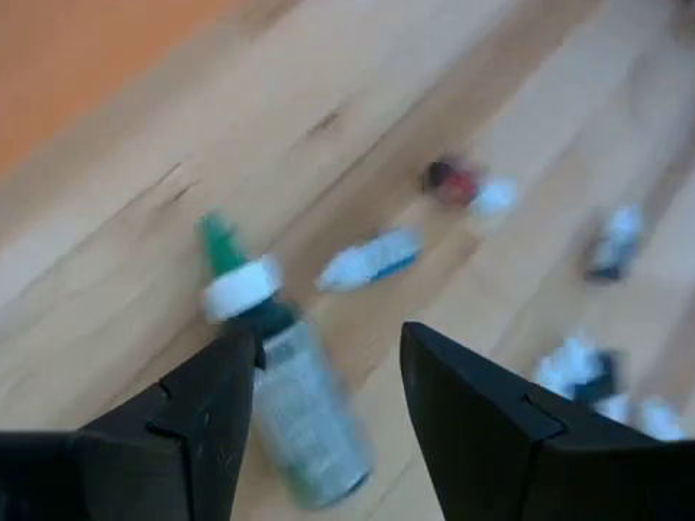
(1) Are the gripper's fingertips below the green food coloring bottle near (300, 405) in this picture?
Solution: no
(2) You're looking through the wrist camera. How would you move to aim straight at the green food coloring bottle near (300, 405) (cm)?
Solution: 1 cm left and 5 cm down
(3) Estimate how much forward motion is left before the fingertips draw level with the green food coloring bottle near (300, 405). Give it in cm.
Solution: ~5 cm
